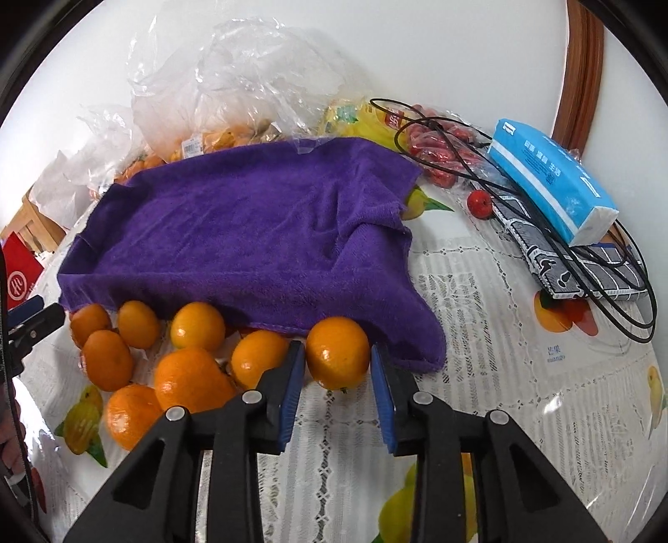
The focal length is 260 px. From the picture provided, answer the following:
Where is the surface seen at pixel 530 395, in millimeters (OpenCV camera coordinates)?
(114, 66, 111)

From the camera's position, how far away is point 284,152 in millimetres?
261

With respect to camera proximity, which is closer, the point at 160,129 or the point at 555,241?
the point at 555,241

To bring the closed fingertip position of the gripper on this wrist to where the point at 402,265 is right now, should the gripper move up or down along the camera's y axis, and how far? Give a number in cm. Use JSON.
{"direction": "up", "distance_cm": 4.8}

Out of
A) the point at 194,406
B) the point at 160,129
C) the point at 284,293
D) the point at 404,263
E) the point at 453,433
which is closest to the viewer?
the point at 453,433

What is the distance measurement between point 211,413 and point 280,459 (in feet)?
0.195

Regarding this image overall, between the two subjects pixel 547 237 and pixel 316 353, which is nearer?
pixel 316 353

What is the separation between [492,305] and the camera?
152 millimetres

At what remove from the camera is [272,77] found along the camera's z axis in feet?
0.813

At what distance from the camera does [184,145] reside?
31.9 centimetres

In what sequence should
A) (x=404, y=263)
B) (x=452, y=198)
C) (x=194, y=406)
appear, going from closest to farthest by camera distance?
(x=194, y=406)
(x=404, y=263)
(x=452, y=198)

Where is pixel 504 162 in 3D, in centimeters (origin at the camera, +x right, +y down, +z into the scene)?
(19.1, -14.1, 22.7)

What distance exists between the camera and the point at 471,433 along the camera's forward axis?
6.1 cm

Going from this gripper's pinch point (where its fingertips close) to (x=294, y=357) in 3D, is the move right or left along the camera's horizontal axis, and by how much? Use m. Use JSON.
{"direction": "left", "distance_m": 0.019}

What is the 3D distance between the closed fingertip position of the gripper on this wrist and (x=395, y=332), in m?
0.030

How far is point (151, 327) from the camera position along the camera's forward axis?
0.137 m

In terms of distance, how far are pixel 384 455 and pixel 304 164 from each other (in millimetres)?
276

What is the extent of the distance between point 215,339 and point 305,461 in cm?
8.1

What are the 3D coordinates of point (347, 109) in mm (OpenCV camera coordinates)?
(11, -228, 279)

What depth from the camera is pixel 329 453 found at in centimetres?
10.7

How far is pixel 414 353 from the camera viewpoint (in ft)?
0.436

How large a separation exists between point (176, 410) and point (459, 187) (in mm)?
287

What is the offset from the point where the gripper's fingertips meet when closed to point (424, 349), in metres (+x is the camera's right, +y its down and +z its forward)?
(0.045, -0.001, 0.003)

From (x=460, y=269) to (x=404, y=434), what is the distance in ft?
0.462

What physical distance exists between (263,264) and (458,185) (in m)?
0.211

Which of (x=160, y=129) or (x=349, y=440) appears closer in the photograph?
(x=349, y=440)

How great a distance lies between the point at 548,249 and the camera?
0.532 feet
